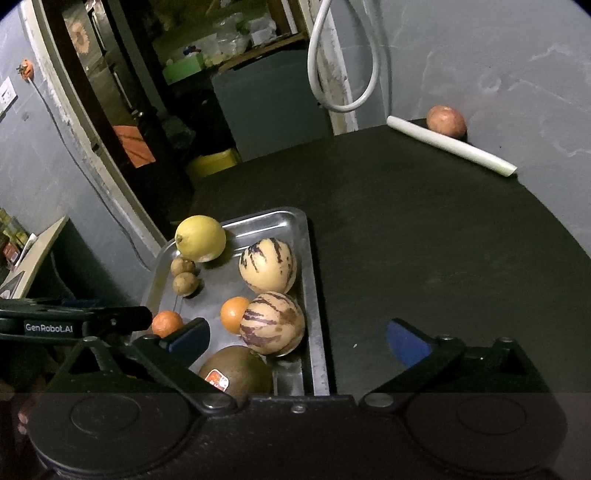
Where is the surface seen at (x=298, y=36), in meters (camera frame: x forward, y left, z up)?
(0.826, 0.005, 0.842)

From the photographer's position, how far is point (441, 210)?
28.8 cm

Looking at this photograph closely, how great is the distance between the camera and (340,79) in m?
0.624

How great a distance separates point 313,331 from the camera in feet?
0.705

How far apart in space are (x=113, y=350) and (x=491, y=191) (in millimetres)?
391

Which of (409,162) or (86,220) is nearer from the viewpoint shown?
(409,162)

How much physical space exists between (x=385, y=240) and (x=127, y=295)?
1.125 metres

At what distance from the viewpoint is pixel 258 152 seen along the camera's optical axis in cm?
113.4

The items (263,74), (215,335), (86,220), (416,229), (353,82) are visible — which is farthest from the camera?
(263,74)

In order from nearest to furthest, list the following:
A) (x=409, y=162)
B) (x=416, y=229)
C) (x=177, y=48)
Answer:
(x=416, y=229), (x=409, y=162), (x=177, y=48)

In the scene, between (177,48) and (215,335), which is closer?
(215,335)

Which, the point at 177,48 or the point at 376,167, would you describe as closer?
the point at 376,167

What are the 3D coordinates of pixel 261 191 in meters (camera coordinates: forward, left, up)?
(0.404, 0.058, 0.093)

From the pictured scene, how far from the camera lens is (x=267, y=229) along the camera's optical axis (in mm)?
338

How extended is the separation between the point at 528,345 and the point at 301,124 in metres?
1.125

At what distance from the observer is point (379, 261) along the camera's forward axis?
26.3 cm

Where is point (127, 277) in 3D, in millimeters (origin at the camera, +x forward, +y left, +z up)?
(951, 692, -94)

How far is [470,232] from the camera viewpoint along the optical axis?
25.6 cm

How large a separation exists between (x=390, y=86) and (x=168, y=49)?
1.672m

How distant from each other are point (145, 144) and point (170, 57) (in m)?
0.730

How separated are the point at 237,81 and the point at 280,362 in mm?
1028

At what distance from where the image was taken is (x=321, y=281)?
0.870 feet

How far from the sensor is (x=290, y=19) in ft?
4.199
